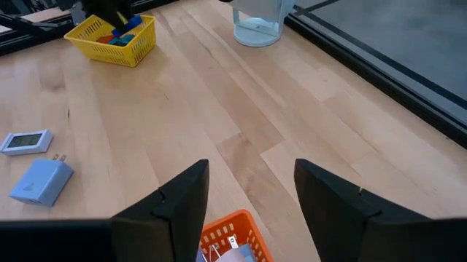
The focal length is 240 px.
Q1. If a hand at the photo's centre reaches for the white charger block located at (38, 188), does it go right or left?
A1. left

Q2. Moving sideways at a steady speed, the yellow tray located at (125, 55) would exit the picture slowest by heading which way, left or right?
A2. right

